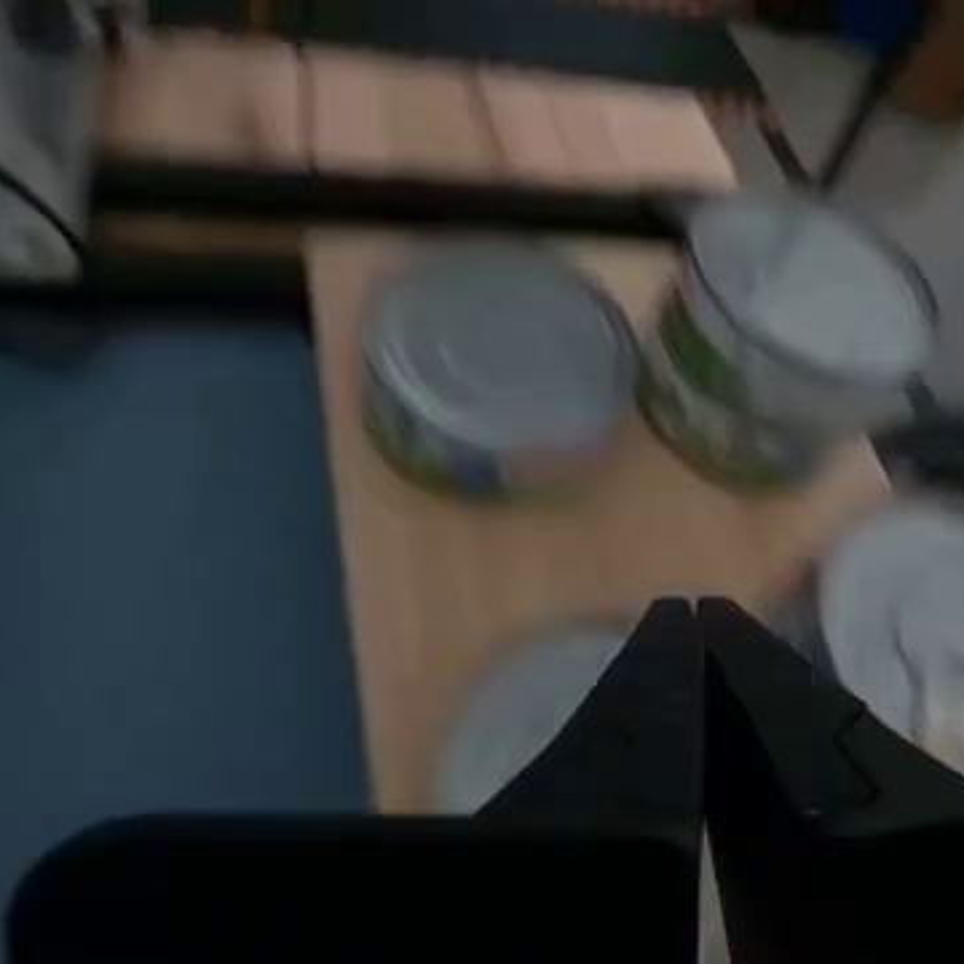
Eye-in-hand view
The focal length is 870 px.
1. Does the green-labelled tuna tin at [499, 344] measure wider than 0.04 m across?
Options: No | Yes
Yes
2. Give me the depth of the green-labelled tuna tin at [499, 344].
Options: 0.680 m | 0.263 m | 0.423 m | 0.164 m
0.263 m
